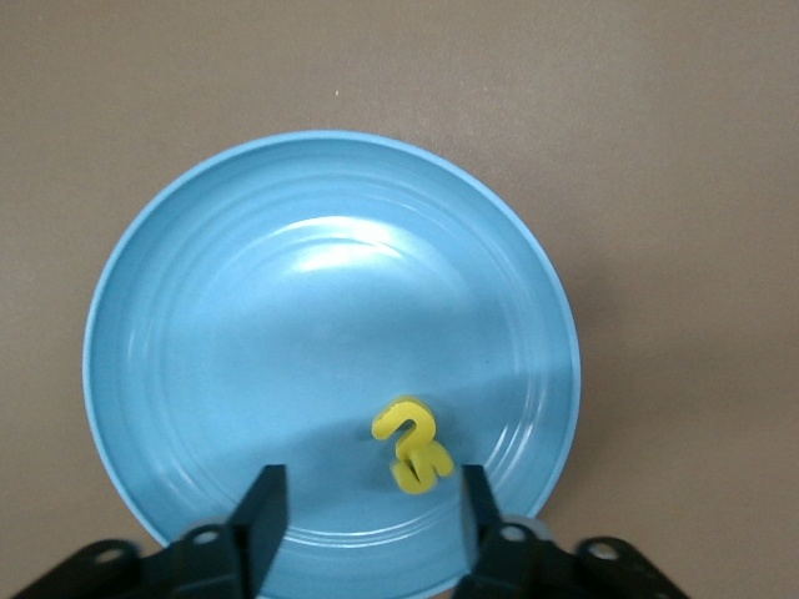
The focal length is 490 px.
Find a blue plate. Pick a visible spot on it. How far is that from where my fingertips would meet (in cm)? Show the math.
Where the fingertips would meet: at (373, 487), depth ≈ 16.4 cm
Blue plate: at (320, 275), depth ≈ 20.5 cm
Forward = object depth - fingertip depth = 20.5 - 16.4 = 4.1 cm
Right of the fingertips ≈ -2.5 cm
Down from the fingertips ≈ -7.5 cm
Straight-line distance = √(forward² + right² + down²) = √(4.1² + (-2.5)² + (-7.5)²) = 8.9 cm
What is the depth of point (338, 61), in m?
0.199
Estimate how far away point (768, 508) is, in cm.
21.9
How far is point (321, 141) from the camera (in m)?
0.182
